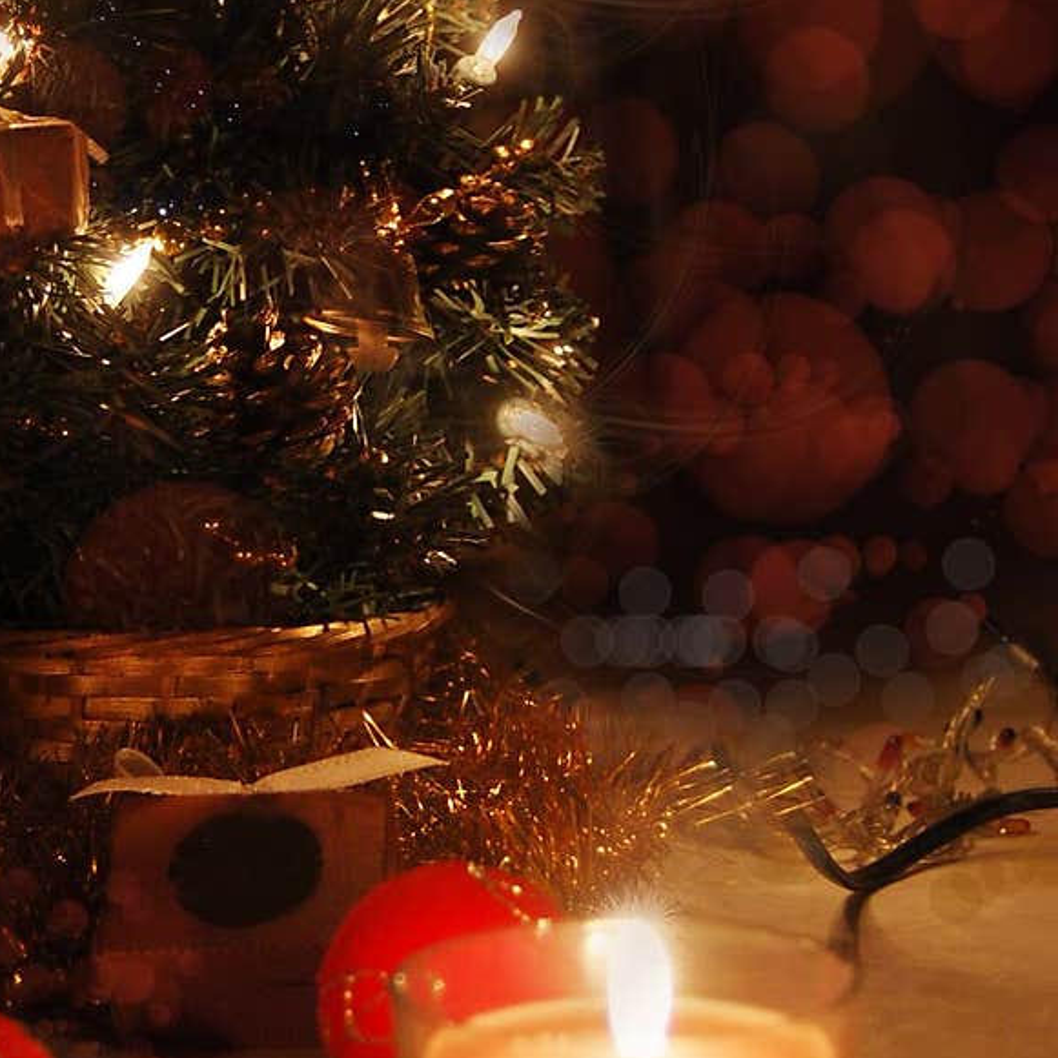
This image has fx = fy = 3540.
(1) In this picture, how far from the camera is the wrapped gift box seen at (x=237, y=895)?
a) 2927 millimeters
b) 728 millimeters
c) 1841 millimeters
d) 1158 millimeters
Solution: b) 728 millimeters
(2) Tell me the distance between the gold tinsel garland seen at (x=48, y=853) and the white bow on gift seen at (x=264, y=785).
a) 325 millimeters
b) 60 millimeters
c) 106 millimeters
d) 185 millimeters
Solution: b) 60 millimeters
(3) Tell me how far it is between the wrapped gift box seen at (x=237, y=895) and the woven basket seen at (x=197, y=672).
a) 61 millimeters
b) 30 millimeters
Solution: a) 61 millimeters
